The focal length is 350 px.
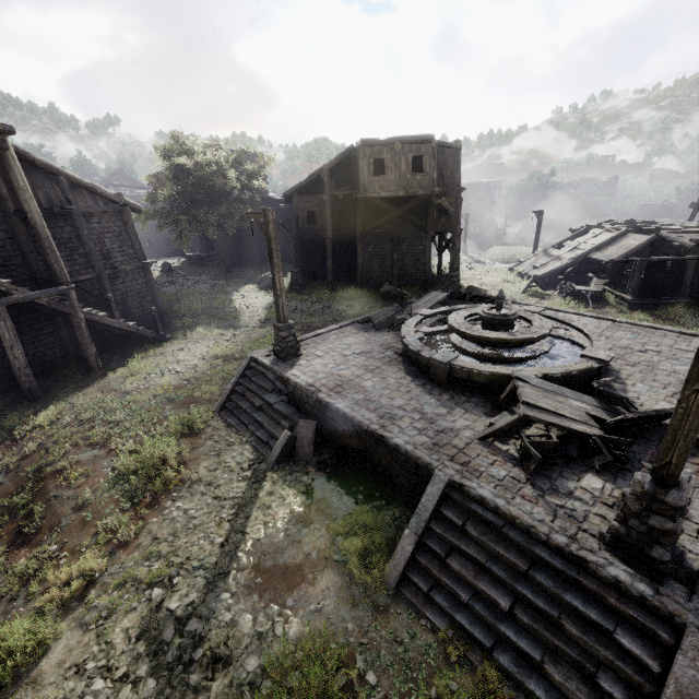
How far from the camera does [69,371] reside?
48.2 ft

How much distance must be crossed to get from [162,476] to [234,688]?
5486 mm

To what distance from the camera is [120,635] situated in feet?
19.3

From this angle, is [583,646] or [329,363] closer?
[583,646]

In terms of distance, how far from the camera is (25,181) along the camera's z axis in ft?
41.0

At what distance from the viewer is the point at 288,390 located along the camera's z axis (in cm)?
1080

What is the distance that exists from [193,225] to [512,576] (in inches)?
1174

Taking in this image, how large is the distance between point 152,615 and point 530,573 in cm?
640

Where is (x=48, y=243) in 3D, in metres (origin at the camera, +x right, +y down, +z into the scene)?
(-11.43, -4.04, 13.27)

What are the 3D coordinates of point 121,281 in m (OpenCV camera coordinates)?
(-11.76, -3.52, 18.05)

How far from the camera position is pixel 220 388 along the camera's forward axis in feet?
43.7

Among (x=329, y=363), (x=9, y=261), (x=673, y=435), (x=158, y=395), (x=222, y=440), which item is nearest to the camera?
(x=673, y=435)

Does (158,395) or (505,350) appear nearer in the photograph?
(505,350)

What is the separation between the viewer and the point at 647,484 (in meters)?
4.77

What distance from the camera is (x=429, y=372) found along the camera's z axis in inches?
407

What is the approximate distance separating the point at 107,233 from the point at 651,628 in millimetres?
22319

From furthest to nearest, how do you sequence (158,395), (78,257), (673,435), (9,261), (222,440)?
(78,257)
(9,261)
(158,395)
(222,440)
(673,435)

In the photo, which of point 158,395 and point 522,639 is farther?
point 158,395

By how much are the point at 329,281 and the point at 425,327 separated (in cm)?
1484

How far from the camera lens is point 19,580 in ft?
23.7

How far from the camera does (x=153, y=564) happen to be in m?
7.02

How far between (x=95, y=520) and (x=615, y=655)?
9974mm

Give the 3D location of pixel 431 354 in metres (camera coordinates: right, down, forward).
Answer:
(2.39, 0.14, 10.12)
